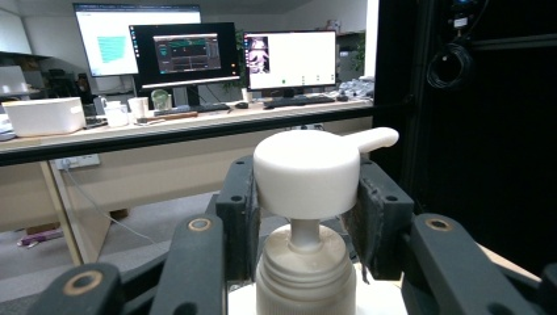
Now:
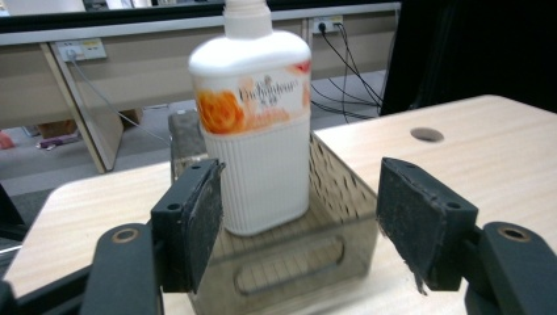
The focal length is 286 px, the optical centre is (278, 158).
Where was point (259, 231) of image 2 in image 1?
out of view
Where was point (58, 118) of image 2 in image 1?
[43, 222]
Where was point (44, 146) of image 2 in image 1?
[25, 243]
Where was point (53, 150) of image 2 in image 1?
[34, 247]
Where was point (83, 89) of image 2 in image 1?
[72, 193]
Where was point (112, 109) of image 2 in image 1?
[99, 211]
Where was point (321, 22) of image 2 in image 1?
[303, 126]
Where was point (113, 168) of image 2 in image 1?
hidden
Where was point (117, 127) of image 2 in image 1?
[105, 222]
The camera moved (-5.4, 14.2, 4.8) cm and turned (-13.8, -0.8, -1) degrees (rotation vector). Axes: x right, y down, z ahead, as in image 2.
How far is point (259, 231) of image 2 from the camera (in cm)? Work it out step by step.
In image 1: out of view, so can't triangulate
Depth by eye ~ 29.4 cm
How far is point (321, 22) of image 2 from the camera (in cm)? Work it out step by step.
In image 1: (303, 126)
Lens distortion: small
With the camera's turn undone = (303, 126) rotated by (13.8, 0.8, 1) degrees = (310, 53)
Shift in y = 53 - 22 = 31 px
Pixels from centre = 53 - 158 = -105 px
Depth = (focal length * move down - pixels from centre * move ahead) / shift = (286 * 14.2 - (-105) * 4.8) / 31 = (4061.2 - (-504)) / 31 = 4565.2 / 31 = 147.3 cm
